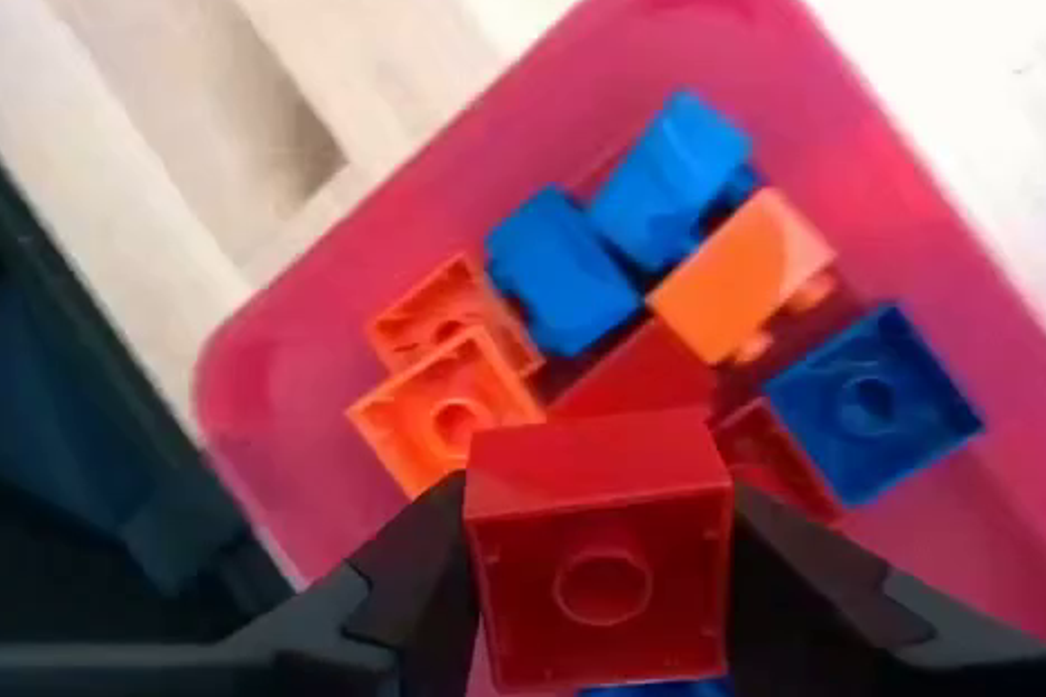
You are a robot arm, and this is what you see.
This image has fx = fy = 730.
[request] Between the blue brick at (870,404) and the small orange block at (458,395), which has the larger pixel column number, counting from the image's left edge: the small orange block at (458,395) or the blue brick at (870,404)?
[reply] the blue brick
[request] Suppose the red block at (596,491) and the small orange block at (458,395) were shifted, keeping their distances from the camera, so it looked straight through both. Which would be in front, the small orange block at (458,395) or the red block at (596,491)?
[reply] the red block
[request] To slide the red block at (596,491) away from the blue brick at (870,404), which way do I push it, right or left, from the camera's view?
[reply] left
